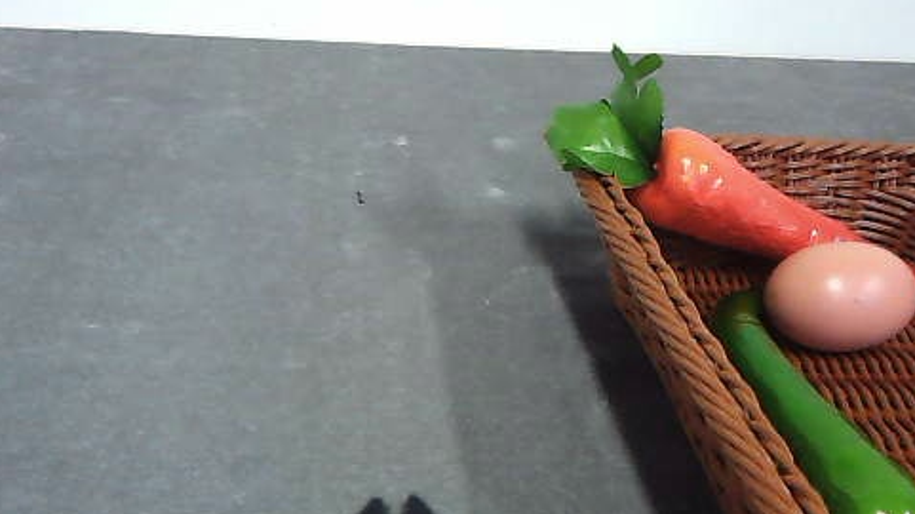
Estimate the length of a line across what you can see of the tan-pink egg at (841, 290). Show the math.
Physical span ≈ 4.5 cm
Edges: (841, 240), (841, 351)
Span in the image = 351 - 240 = 111 px
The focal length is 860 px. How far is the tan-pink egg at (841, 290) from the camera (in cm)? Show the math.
Depth = focal length × physical span / span in the image = 860 × 4.5 / 111 = 34.9 cm
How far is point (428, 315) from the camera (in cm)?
38.5
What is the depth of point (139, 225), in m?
0.435
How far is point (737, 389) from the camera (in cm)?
24.5
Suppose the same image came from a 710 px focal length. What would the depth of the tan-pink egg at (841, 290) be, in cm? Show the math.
Depth = focal length × physical span / span in the image = 710 × 4.5 / 111 = 28.8 cm
